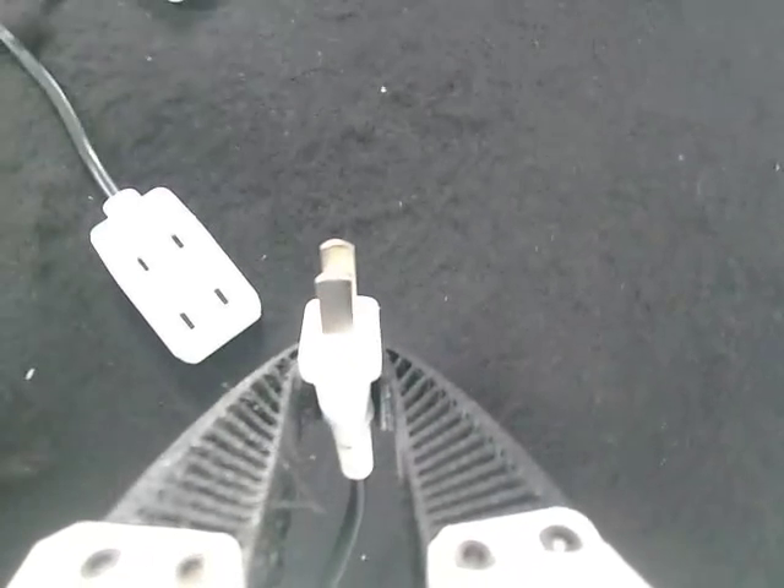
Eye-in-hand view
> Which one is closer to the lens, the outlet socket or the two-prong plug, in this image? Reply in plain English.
The closer one is the two-prong plug.
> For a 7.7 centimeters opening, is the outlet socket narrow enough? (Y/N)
Y
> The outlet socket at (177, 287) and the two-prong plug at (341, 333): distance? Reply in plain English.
Looks like 7.9 centimeters.
